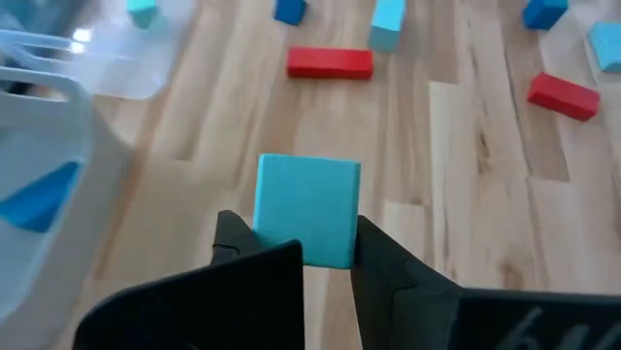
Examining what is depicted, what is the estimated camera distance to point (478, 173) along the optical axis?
293mm

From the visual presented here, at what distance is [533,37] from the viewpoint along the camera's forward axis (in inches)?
14.35

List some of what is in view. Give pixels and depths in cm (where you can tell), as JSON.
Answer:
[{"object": "clear bin", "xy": [39, 126]}, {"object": "teal cube", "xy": [308, 210], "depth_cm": 9.0}]

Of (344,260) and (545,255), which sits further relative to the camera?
(545,255)

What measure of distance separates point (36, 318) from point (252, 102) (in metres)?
0.235

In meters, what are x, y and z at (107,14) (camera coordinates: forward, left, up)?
(0.356, 0.236, 0.187)

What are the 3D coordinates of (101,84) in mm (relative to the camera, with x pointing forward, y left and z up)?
(319, 216, 96)

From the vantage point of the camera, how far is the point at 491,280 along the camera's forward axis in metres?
0.256

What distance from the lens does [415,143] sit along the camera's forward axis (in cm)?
30.3

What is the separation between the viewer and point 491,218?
0.905ft

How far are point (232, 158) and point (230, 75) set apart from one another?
99 millimetres

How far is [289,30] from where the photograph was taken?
358mm

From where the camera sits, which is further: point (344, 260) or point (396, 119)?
point (396, 119)

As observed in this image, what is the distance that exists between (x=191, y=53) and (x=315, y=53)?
13.6 centimetres

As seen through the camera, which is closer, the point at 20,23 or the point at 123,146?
the point at 123,146

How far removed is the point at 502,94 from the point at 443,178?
12.6 centimetres

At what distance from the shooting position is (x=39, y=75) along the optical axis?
22.9 centimetres

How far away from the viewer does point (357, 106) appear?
31.9 cm
